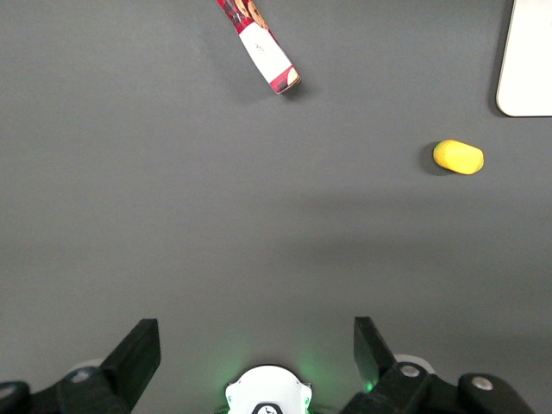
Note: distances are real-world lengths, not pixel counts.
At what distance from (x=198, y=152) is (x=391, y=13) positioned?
0.379 metres

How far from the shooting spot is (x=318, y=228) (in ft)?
2.042

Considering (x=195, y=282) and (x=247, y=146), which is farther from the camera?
(x=195, y=282)

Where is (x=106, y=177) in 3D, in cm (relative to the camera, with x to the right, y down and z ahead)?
(-30.8, -6.1, 59.6)

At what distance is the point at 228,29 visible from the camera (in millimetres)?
522

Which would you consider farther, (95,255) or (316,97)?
(95,255)

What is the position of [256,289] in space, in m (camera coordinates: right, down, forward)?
(-0.043, 0.154, 0.663)

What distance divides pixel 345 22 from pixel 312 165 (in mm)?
228

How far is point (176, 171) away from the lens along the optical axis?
1.942 ft

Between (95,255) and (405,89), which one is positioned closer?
(405,89)

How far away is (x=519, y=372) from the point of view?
72.0 cm

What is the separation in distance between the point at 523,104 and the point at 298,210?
16.31 inches

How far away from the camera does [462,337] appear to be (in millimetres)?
694

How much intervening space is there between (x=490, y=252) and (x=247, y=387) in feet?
1.821

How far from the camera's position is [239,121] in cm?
56.5

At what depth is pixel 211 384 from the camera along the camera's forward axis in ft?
2.425

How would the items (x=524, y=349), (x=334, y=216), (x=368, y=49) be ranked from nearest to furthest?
(x=368, y=49), (x=334, y=216), (x=524, y=349)

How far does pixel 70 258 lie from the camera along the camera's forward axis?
25.47 inches

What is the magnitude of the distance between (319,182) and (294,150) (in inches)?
2.84

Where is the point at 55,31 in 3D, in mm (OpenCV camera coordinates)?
(-350, -283, 523)

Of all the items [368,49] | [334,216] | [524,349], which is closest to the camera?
[368,49]

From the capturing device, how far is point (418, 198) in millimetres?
604

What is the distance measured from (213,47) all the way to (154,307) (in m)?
0.503
